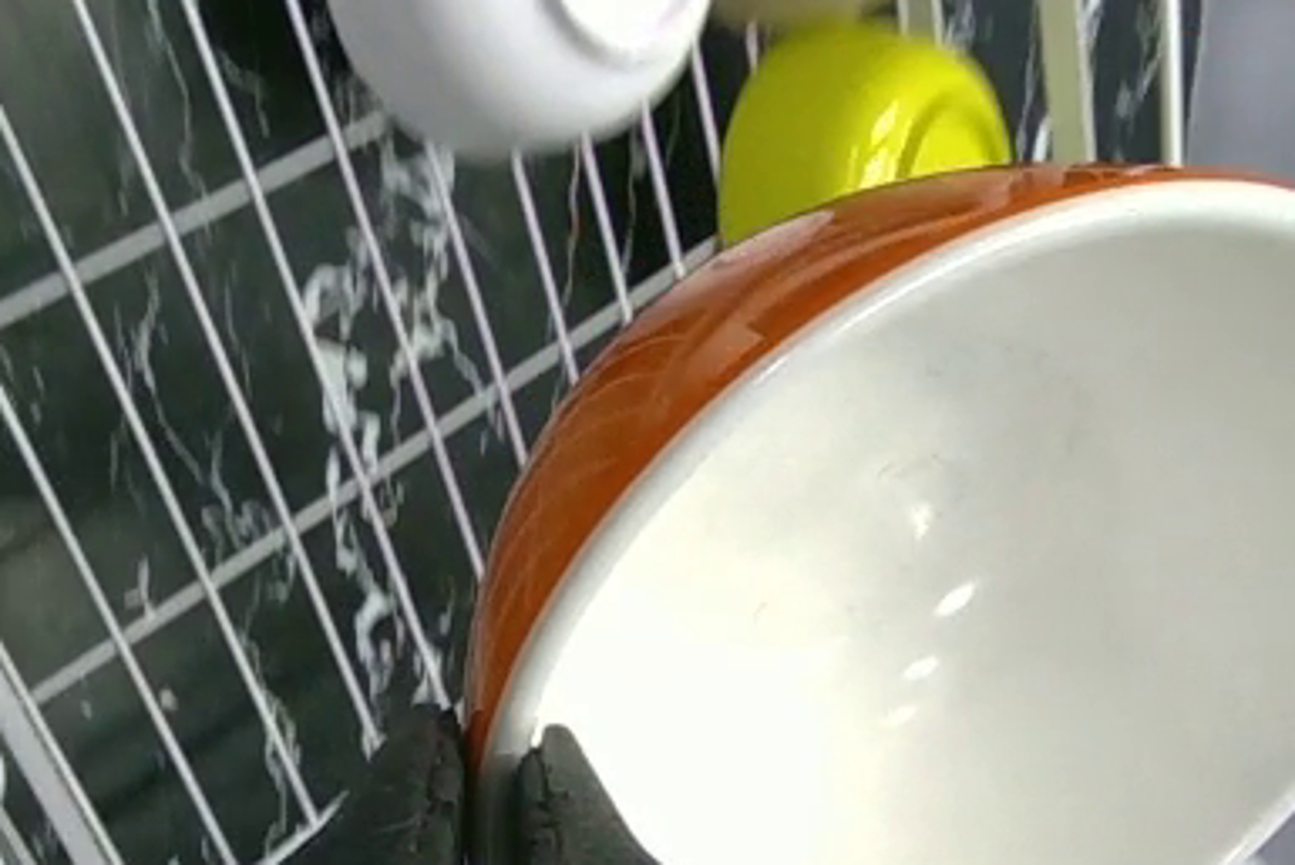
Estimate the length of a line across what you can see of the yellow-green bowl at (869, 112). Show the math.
Actual size ≈ 8.5 cm
Edge pixels: (725, 149), (979, 73)
Size in pixels = √((979 − 725)² + (149 − 73)²) = 265 px
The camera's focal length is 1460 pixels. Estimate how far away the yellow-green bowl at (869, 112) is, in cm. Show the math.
Depth = focal length × actual size / size in pixels = 1460 × 8.5 / 265 = 46.8 cm
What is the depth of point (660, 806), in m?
0.182
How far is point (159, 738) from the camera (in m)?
0.424
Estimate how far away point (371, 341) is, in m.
0.442
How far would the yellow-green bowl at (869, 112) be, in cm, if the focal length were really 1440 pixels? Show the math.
Depth = focal length × actual size / size in pixels = 1440 × 8.5 / 265 = 46.2 cm
